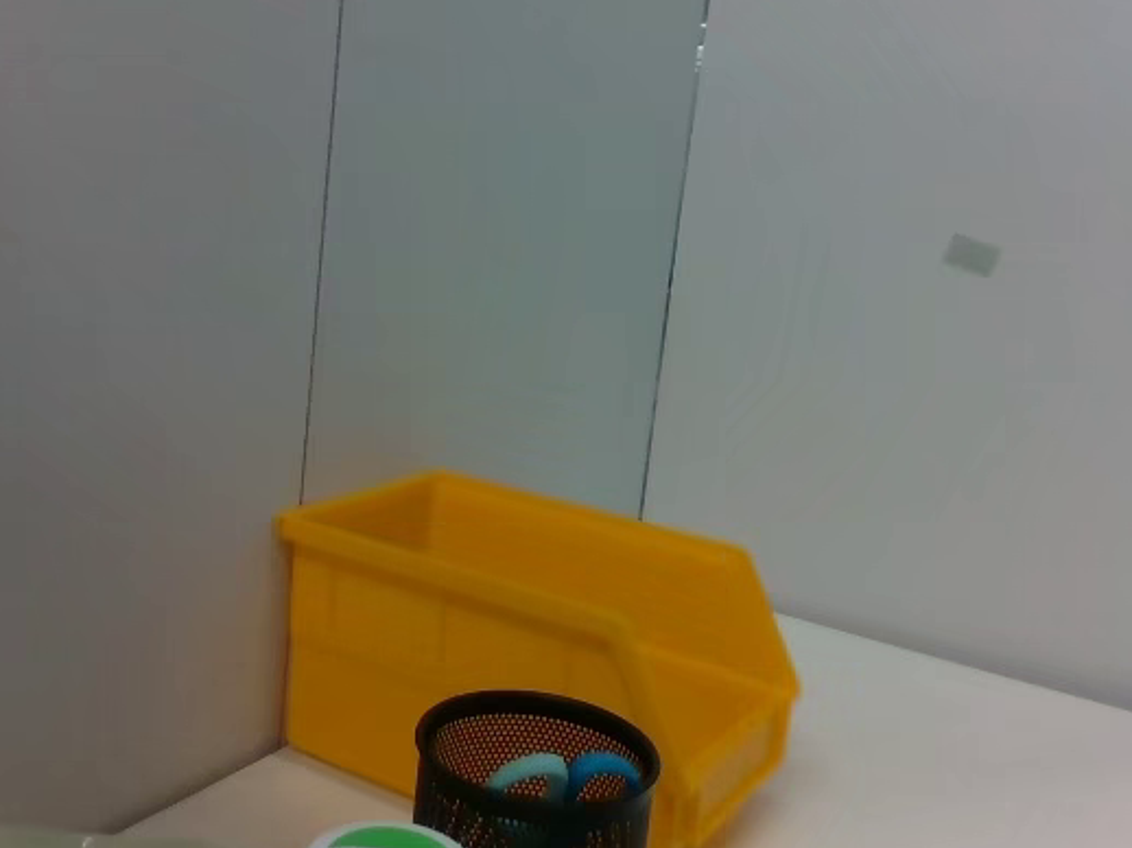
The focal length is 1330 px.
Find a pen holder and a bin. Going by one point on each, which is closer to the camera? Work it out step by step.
Pen holder: pixel (516, 829), depth ≈ 41.6 cm
Bin: pixel (438, 586), depth ≈ 58.0 cm
Compare the depths: 41.6 < 58.0
Answer: pen holder
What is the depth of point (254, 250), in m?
0.58
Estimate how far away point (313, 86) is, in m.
0.60
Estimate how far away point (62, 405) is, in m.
0.51
